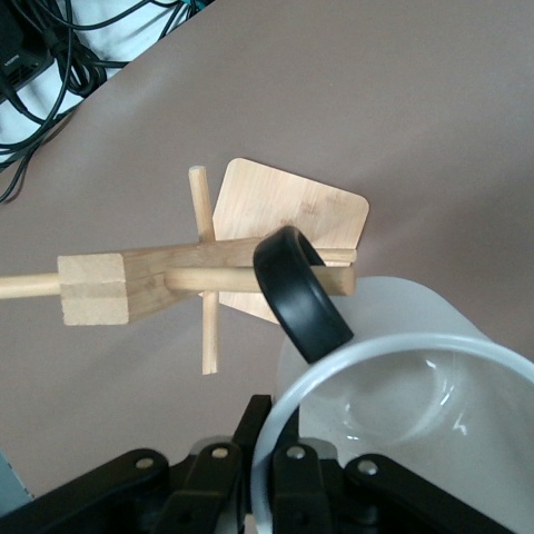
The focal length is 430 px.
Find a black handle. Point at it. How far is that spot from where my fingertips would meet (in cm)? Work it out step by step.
Where the fingertips would meet: at (271, 434), depth: about 16.4 cm
Black handle: at (300, 292), depth: about 12.0 cm
Ahead = object depth - fingertip depth = 12.0 - 16.4 = -4.4 cm
Right of the fingertips: about 1.1 cm
Down from the fingertips: about -5.7 cm
Straight-line distance = sqrt(ahead^2 + right^2 + down^2) = sqrt((-4.4)^2 + 1.1^2 + (-5.7)^2) = 7.3 cm
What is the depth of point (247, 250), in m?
0.30
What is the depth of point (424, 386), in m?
0.20
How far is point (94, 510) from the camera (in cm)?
9.6
